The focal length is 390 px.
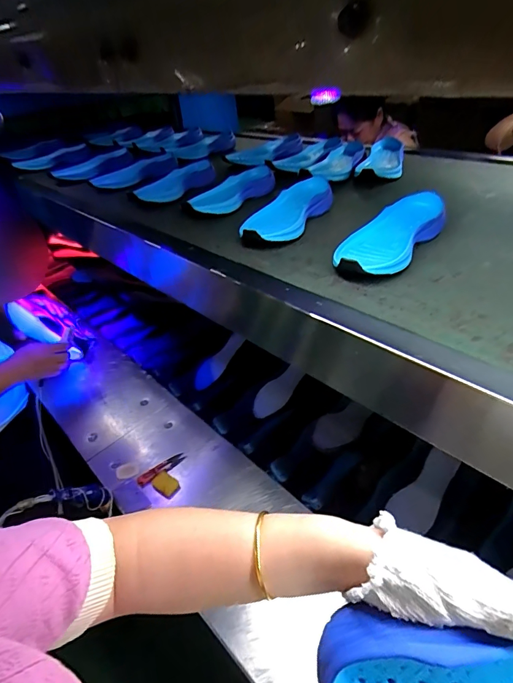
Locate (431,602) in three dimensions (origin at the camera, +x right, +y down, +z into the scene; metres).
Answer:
(0.107, 0.160, 0.239)

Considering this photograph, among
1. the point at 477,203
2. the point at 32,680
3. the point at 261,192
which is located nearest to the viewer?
the point at 32,680

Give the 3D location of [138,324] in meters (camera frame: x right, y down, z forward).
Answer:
(-0.387, -0.058, 1.284)

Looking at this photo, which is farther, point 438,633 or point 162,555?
point 162,555

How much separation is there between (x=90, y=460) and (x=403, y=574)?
75.5cm

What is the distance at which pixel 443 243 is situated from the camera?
1.912 feet

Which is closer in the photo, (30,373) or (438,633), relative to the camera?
(438,633)

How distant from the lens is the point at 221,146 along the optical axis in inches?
49.22

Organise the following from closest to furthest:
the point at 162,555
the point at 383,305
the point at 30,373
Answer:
the point at 162,555 → the point at 383,305 → the point at 30,373

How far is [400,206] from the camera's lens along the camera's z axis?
0.61 meters

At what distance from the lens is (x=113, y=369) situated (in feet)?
3.57

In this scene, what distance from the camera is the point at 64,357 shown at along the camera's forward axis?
3.142 ft

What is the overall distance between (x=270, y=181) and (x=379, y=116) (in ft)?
3.44

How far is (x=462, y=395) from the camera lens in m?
0.82

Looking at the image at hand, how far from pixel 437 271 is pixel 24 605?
0.53 metres

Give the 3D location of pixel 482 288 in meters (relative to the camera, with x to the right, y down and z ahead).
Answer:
(0.274, -0.064, 0.474)

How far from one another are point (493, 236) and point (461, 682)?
1.806 ft

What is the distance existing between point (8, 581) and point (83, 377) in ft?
2.98

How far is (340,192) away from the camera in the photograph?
83.5 cm

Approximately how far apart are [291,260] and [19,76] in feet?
1.36

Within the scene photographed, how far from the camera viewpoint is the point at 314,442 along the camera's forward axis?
2.531 ft

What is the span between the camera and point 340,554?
0.27m

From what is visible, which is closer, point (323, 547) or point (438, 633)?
point (438, 633)
